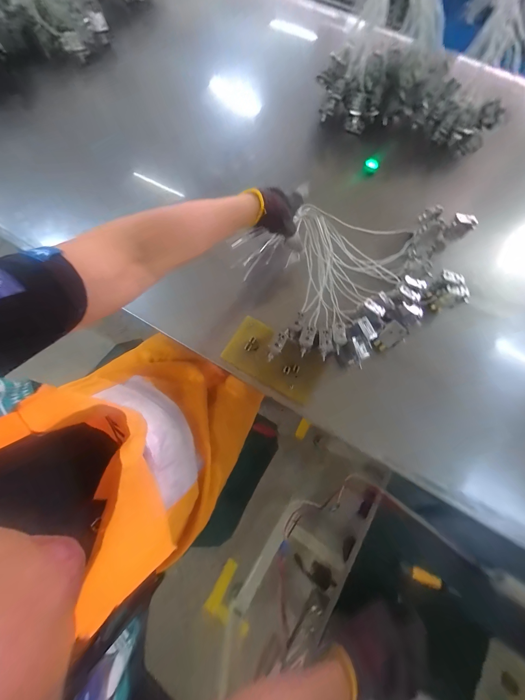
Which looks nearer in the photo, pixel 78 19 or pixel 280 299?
pixel 280 299

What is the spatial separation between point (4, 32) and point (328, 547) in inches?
76.67

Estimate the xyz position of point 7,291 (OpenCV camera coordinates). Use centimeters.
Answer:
(-18.0, -4.1, 17.4)

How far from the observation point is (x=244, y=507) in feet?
3.779

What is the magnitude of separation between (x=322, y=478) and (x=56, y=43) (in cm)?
169.5

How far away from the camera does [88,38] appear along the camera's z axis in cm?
72.3

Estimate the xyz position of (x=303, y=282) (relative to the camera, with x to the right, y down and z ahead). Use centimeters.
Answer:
(9.4, -15.6, 56.6)

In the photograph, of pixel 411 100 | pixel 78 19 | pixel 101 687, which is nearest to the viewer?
pixel 101 687

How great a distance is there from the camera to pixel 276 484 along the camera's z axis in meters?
1.151

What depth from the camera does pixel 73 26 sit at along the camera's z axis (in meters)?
0.693

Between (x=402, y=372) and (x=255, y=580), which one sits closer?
(x=402, y=372)

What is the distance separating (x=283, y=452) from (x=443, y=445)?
2.490ft

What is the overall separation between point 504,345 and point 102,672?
34.17 inches

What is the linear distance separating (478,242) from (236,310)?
70.5 cm

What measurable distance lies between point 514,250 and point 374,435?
612 mm

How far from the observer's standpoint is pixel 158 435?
0.383m

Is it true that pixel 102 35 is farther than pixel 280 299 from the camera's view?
Yes

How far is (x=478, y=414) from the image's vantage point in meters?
0.564

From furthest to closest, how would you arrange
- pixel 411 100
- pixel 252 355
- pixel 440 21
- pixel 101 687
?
1. pixel 411 100
2. pixel 440 21
3. pixel 252 355
4. pixel 101 687

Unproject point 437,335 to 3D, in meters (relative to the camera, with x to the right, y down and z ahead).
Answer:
(0.487, -0.040, 0.685)

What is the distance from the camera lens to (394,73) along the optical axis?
589 millimetres

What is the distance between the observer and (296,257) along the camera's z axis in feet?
1.677

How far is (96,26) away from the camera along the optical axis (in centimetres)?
72.8
